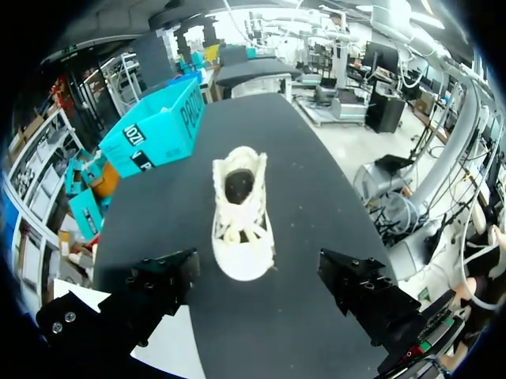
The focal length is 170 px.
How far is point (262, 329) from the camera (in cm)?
18.9
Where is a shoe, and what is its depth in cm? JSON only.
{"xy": [243, 240], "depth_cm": 21.7}
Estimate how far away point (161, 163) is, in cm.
43.9
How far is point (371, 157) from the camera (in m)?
1.405
